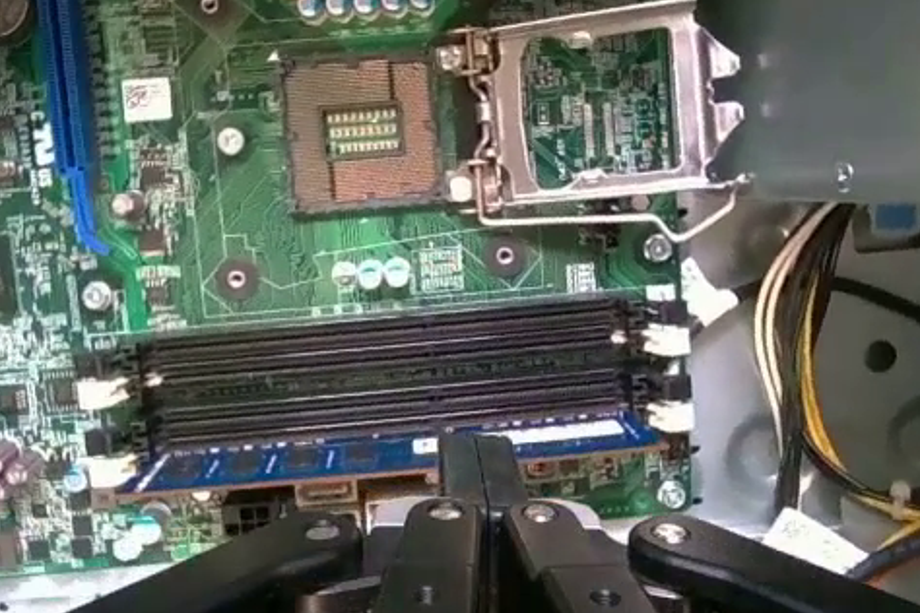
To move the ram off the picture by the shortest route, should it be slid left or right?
Left
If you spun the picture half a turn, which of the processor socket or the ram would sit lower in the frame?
The processor socket
